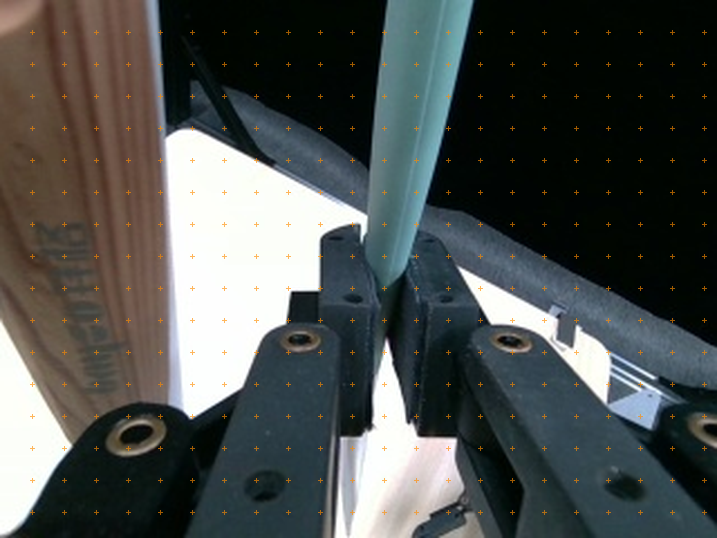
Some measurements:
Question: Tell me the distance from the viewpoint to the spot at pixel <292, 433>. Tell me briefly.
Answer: Approximately 58 millimetres.

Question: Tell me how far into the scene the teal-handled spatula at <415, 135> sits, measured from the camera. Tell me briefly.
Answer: I'd say 76 millimetres.

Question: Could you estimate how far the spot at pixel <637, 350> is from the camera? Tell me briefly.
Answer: I'd say 1391 millimetres.

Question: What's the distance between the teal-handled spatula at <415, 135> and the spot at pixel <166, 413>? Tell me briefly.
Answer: That's roughly 54 millimetres.

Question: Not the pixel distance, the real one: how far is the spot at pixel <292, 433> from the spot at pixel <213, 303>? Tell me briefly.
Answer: 444 millimetres or so.

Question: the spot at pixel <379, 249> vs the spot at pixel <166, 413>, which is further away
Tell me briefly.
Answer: The spot at pixel <379, 249>, I'd say.

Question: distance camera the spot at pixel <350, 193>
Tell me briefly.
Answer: Roughly 1442 millimetres from the viewpoint.

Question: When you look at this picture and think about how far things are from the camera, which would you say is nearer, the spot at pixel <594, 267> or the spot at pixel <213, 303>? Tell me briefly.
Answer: The spot at pixel <213, 303> is nearer the lens.

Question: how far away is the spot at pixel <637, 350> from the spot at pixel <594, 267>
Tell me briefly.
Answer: About 266 millimetres.

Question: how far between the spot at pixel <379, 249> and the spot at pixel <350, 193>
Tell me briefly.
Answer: approx 1367 millimetres

